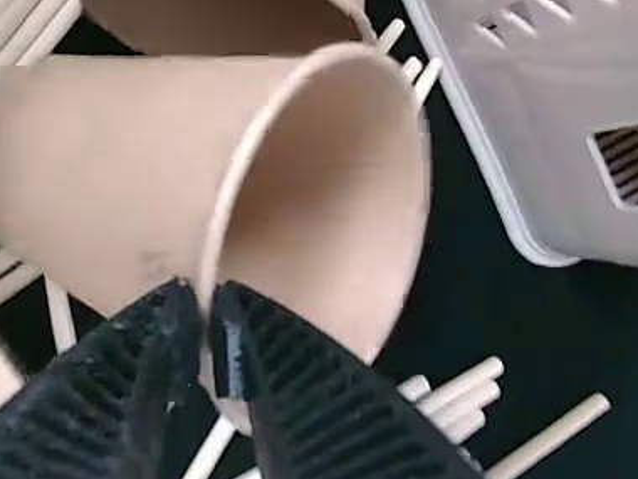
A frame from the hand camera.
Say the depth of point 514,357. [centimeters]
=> Depth: 26.6 cm.
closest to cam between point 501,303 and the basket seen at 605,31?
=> Looks like the basket seen at 605,31.
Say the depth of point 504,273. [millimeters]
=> About 263 mm.
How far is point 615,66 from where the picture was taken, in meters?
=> Somewhere near 0.194 m.
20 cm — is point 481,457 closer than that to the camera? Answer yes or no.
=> no
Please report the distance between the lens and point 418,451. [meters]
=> Around 0.097 m.
